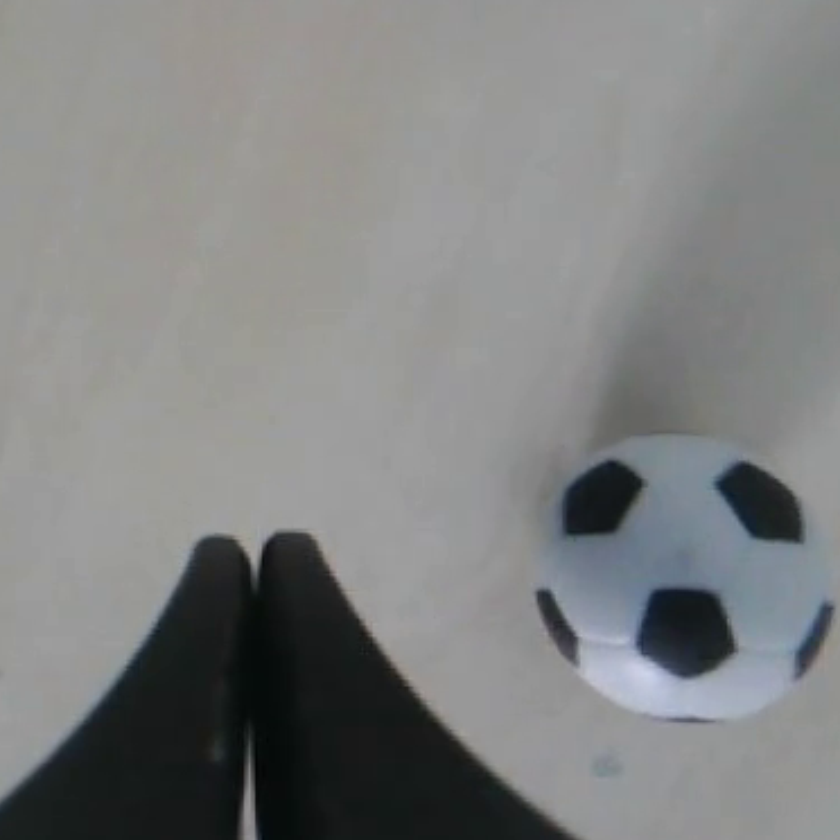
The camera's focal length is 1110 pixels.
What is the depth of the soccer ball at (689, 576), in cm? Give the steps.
Physical span ≈ 3.2 cm
Edge pixels: (656, 719), (720, 444)
Span in the image = √((720 - 656)² + (719 - 444)²) = 282 px
Distance from the camera = focal length · physical span / span in the image = 1110 · 3.2 / 282 = 12.6 cm
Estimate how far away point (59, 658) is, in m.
0.164
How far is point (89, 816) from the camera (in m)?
0.068
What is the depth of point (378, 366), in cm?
15.2
